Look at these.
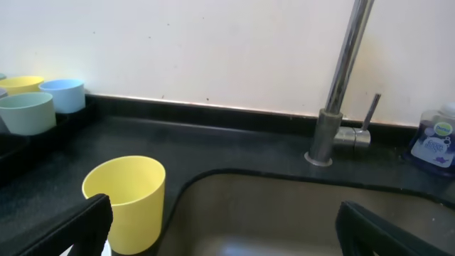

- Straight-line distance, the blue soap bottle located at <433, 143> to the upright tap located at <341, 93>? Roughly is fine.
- 211 mm
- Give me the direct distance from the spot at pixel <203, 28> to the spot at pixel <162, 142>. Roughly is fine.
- 233 mm
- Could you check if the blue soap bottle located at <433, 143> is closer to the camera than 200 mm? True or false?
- false
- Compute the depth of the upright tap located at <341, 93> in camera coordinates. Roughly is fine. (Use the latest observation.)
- 361 mm
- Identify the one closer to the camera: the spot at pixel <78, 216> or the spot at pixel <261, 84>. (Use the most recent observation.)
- the spot at pixel <78, 216>
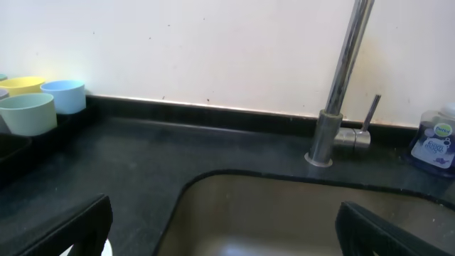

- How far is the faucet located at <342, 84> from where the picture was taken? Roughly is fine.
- 353 mm
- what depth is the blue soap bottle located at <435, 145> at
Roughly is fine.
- 409 mm
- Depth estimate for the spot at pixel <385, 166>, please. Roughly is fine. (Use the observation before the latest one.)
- 416 mm
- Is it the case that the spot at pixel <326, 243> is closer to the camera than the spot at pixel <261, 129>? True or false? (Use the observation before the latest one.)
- true
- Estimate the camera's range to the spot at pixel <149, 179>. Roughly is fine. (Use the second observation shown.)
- 352 mm
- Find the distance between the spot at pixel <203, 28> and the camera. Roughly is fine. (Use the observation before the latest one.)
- 452 mm
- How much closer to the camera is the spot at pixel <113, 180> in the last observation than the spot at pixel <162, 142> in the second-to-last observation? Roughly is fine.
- 101 mm
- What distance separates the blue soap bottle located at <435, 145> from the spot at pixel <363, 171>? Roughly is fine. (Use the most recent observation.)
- 140 mm
